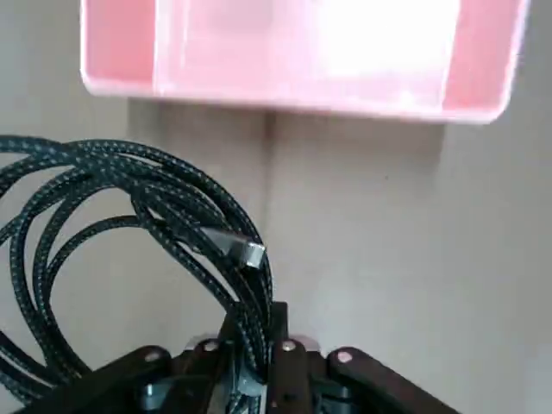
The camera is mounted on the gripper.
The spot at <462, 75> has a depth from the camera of 0.291 m.
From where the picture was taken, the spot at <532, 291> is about 0.349 m away.
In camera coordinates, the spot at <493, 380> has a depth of 0.368 m.
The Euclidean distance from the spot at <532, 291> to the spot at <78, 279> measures 0.516 m.
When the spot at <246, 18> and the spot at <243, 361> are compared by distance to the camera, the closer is the spot at <243, 361>.
